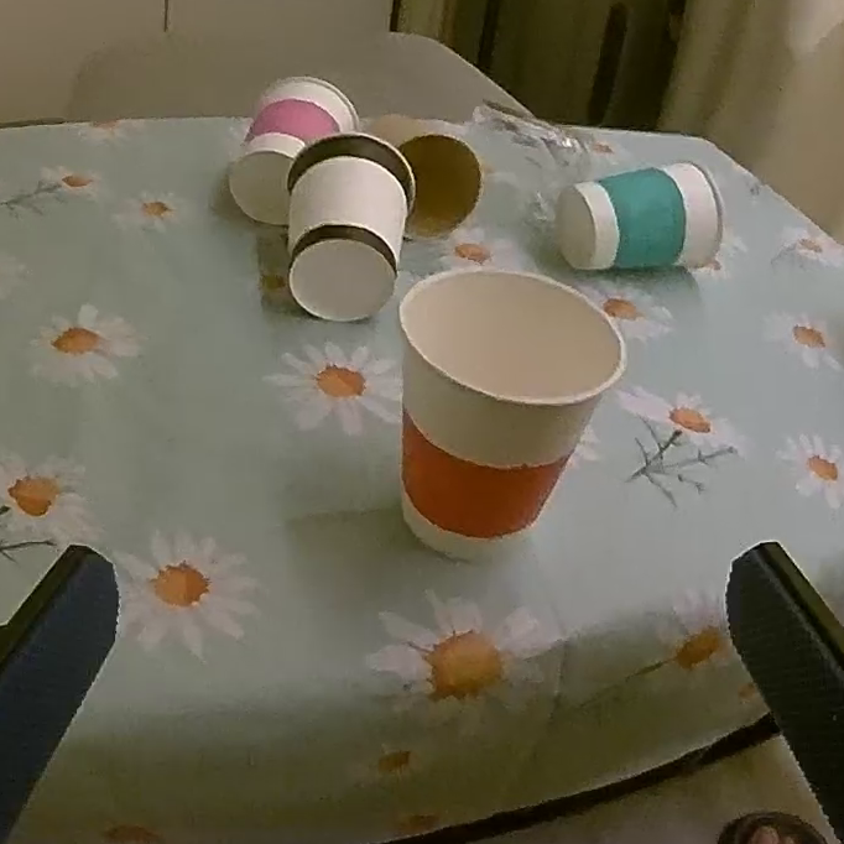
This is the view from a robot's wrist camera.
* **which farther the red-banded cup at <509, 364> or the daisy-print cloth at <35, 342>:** the daisy-print cloth
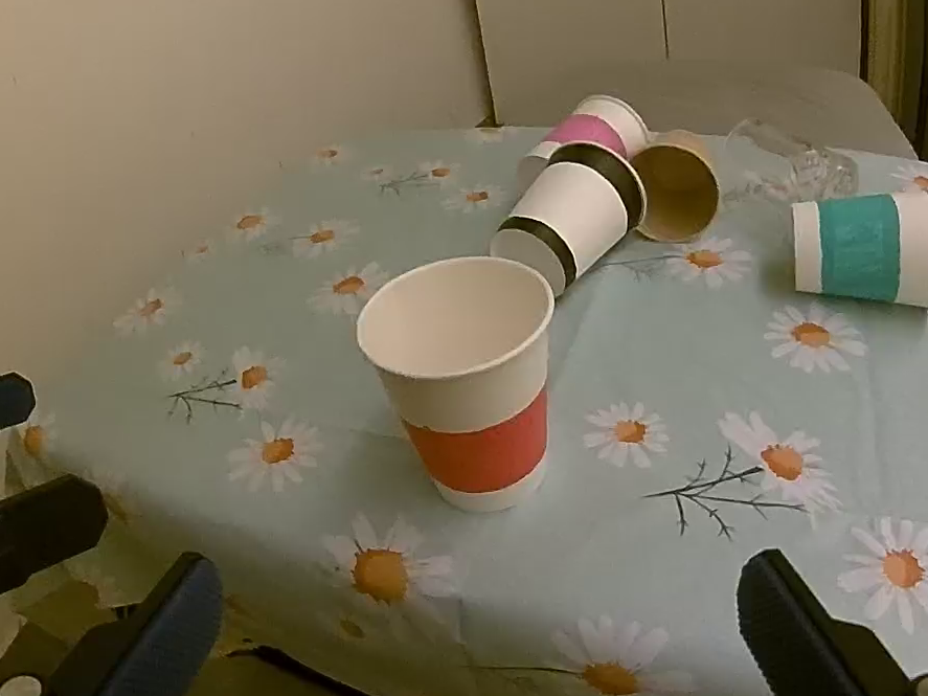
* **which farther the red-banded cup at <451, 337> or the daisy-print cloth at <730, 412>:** the daisy-print cloth
